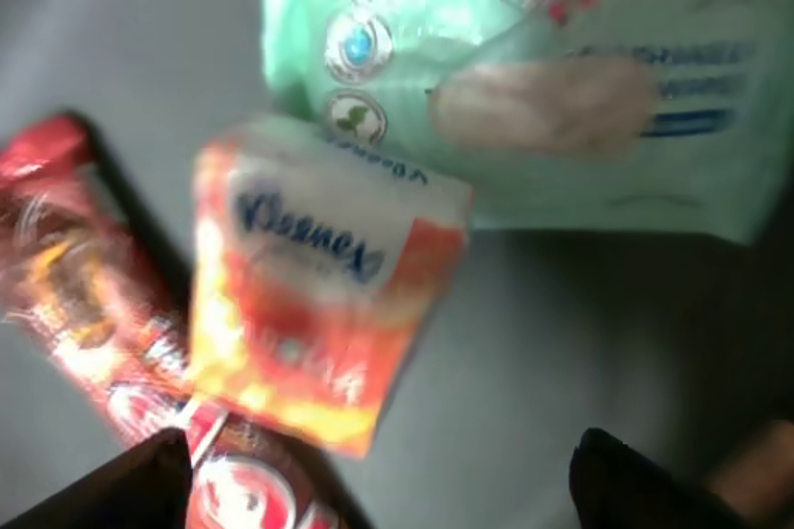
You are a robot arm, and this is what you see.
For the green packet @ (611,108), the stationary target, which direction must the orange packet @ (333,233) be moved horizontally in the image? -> Right
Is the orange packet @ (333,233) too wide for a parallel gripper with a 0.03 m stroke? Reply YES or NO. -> YES
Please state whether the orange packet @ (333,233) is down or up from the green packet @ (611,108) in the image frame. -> Down
